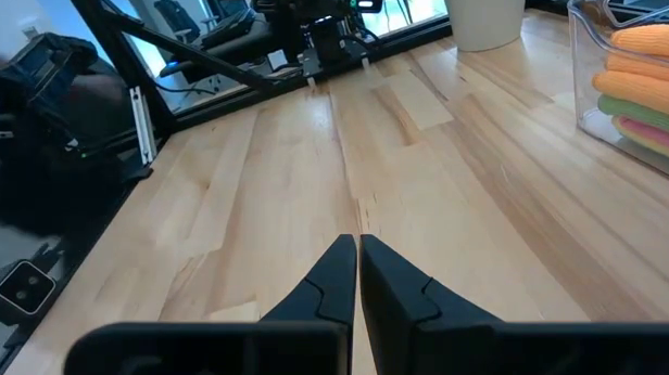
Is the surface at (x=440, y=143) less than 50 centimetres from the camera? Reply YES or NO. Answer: YES
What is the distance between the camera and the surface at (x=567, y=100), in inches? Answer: 14.5 inches
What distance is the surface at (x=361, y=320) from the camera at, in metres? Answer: 0.235 metres
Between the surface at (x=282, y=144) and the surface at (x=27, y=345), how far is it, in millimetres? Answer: 346 millimetres
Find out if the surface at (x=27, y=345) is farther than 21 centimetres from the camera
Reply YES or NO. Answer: YES
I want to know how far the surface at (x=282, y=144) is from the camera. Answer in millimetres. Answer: 498 millimetres
